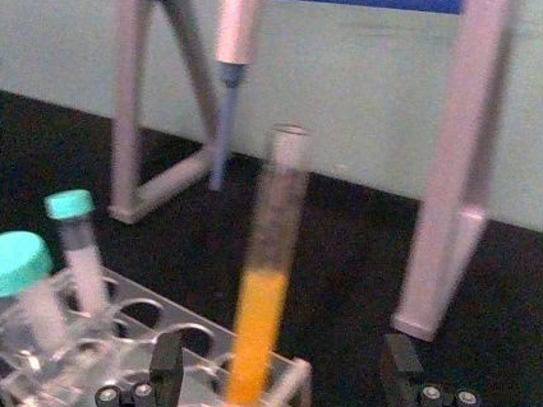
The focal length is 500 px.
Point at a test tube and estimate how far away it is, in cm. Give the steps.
Location: (68, 208)
Opposite edges: (65, 191), (104, 309)
Span in the image = √((104 - 65)² + (309 - 191)²) = 124 px
True span ≈ 7.0 cm
Depth = focal length · true span / span in the image = 500 · 7.0 / 124 = 28.2 cm
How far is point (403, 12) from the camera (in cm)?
43.1
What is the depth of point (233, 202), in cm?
50.6
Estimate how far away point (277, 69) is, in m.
0.52
